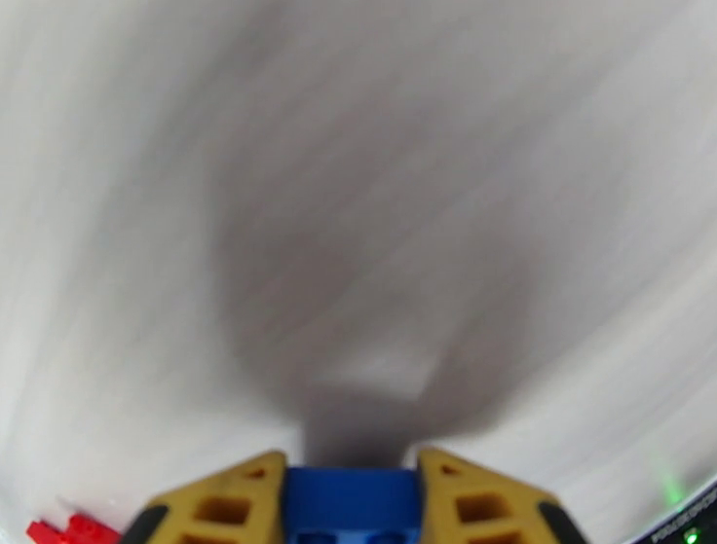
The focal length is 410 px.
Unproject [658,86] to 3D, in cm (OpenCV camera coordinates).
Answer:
(6.0, -3.7, 5.6)

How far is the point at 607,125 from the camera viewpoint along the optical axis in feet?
0.202

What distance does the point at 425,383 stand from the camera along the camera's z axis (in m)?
0.089

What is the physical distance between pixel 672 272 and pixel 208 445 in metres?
0.133

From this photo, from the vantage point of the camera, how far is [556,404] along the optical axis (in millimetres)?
89

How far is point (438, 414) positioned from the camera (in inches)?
3.64

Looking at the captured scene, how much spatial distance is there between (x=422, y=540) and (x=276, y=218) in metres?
0.069

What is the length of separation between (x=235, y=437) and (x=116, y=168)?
77 millimetres

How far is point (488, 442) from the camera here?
96 millimetres

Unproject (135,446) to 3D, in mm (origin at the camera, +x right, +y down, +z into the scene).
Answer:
(-76, 60, 114)

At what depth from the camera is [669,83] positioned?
5.5 centimetres

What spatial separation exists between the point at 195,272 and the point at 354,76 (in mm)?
51

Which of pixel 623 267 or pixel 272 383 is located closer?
pixel 623 267

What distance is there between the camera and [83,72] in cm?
6.4

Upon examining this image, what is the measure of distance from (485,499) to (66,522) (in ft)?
0.973

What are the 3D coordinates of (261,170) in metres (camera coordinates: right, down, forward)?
(-0.018, -0.019, 0.072)

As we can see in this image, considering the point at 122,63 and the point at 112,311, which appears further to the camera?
the point at 112,311

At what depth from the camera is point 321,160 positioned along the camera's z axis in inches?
2.76

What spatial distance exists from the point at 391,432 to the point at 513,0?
9.9 centimetres

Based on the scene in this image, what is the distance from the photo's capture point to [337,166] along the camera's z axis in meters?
0.071
